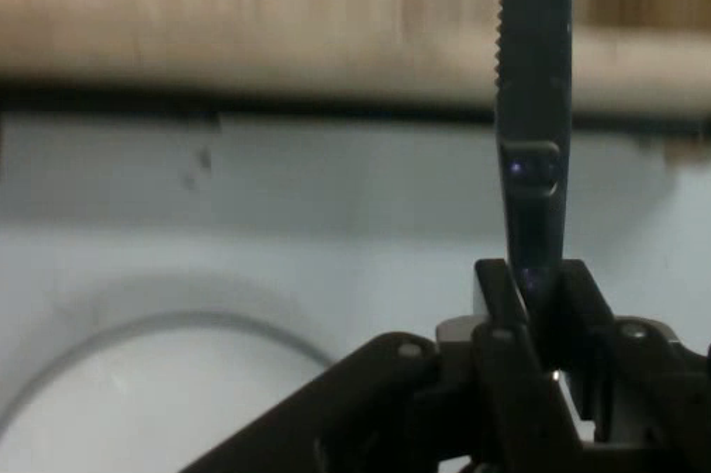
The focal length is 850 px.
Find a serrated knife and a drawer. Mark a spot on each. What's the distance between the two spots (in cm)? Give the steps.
Serrated knife: at (537, 72), depth ≈ 16.6 cm
Drawer: at (365, 58), depth ≈ 27.2 cm
Offset across the image ≈ 4.0 cm
Depth offset = 27.2 - 16.6 = 10.6 cm
Straight-line distance = √(offset across the image² + depth offset²) = √(4.0² + 10.6²) = 11.3 cm
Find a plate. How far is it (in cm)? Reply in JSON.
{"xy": [123, 396], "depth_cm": 34.5}
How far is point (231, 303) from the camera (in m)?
0.35
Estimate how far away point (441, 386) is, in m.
0.13
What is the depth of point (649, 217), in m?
0.36
